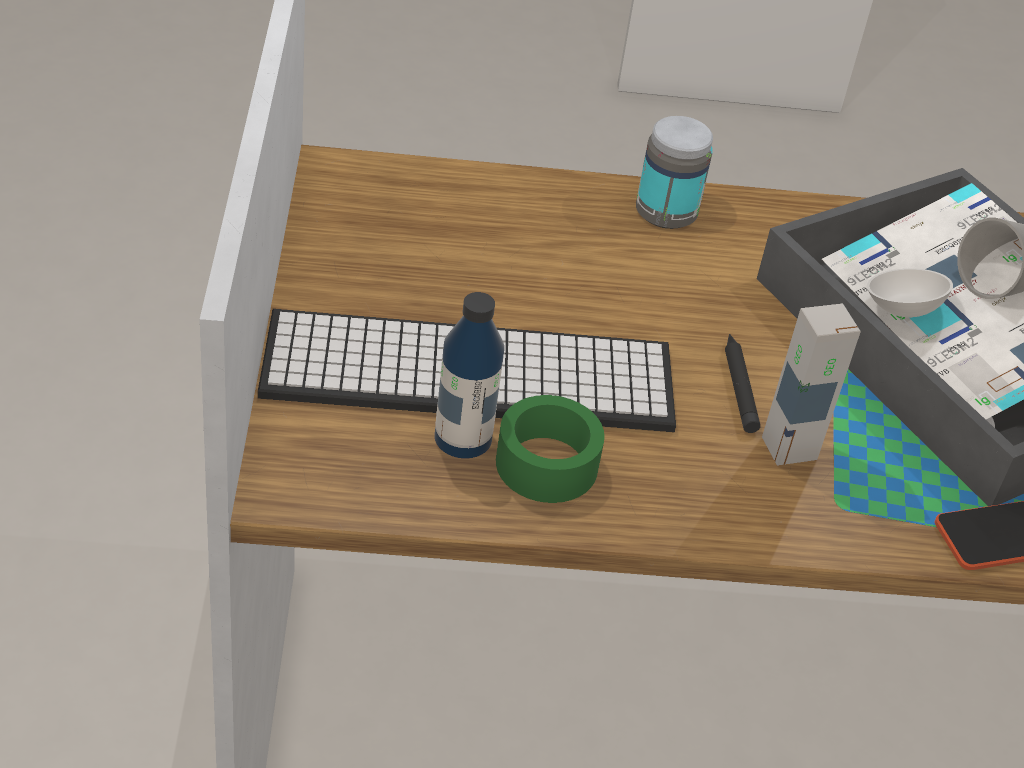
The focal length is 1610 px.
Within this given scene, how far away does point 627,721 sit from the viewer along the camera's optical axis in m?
2.425

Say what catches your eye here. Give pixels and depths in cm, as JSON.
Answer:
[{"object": "bottle", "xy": [470, 380], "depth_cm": 155.4}]

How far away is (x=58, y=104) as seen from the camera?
134.43 inches

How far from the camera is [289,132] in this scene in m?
1.810

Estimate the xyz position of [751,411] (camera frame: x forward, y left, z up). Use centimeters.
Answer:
(169.6, -25.2, -2.9)

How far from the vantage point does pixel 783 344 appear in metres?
1.809

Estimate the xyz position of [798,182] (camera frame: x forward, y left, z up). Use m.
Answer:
(3.492, -0.621, 0.437)

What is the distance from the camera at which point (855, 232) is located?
1913mm

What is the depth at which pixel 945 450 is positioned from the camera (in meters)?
1.689

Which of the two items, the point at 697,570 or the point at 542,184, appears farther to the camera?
the point at 542,184

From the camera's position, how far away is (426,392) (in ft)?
5.472

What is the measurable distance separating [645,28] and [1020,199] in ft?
2.968

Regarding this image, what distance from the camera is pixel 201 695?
7.807ft

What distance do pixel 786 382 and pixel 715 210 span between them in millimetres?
415

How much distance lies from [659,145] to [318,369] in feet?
1.628

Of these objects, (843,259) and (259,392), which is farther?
(843,259)

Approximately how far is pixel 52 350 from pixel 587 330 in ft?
4.625

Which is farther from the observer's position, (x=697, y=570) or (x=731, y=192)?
(x=731, y=192)
